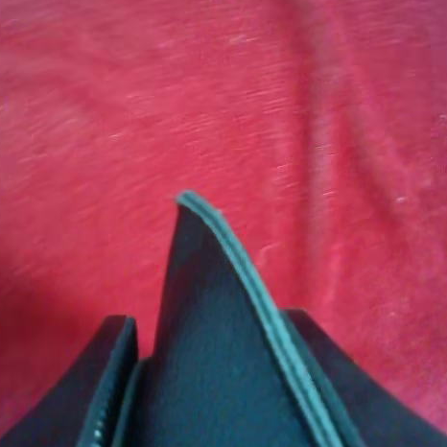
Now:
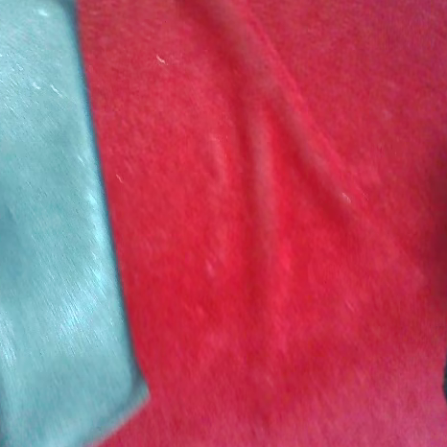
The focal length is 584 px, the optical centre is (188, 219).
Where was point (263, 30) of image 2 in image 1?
[335, 16]
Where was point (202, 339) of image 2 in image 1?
hidden
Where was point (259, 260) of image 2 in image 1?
[309, 258]
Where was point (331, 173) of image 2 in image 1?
[387, 173]
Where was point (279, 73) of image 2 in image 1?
[347, 63]
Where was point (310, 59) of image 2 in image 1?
[377, 53]
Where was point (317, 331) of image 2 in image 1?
[358, 337]
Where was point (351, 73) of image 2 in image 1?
[415, 71]
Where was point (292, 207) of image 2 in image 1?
[346, 205]
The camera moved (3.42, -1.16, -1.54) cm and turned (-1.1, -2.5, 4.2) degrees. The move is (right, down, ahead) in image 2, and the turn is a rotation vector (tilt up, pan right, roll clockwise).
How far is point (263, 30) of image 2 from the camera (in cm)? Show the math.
In image 1: (335, 16)
Lens distortion: small
Corrected for the turn = (335, 16) rotated by (1.1, 2.5, -4.2) degrees = (347, -10)
Disparity in x = 347 - 263 = 84 px
Pixels from centre = 347 - 188 = 159 px
Depth = (focal length * move right - pixels from centre * move ahead) / disparity = (584 * 3.42 - 159 * (-1.54)) / 84 = (1997.28 - (-244.86)) / 84 = 2242.14 / 84 = 26.7 cm
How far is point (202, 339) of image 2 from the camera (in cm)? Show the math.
In image 1: hidden, so can't triangulate
Depth: about 27.6 cm
